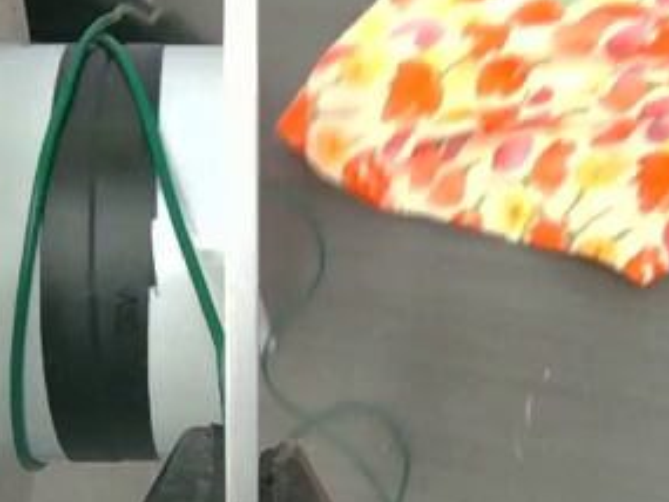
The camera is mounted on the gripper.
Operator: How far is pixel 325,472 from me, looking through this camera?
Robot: 60.8 cm
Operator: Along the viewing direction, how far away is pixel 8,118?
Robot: 16.5 cm
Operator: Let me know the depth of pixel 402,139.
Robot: 66.7 cm
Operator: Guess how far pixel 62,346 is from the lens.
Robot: 16.1 cm
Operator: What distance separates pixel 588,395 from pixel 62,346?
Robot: 47.6 cm
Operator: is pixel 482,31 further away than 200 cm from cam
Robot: nope
